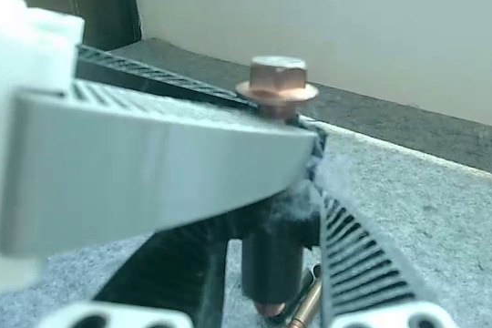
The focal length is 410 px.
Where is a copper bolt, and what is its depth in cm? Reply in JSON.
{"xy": [277, 86], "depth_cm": 10.0}
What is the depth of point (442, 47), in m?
0.464
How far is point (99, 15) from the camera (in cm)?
70.4
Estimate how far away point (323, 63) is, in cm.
56.4
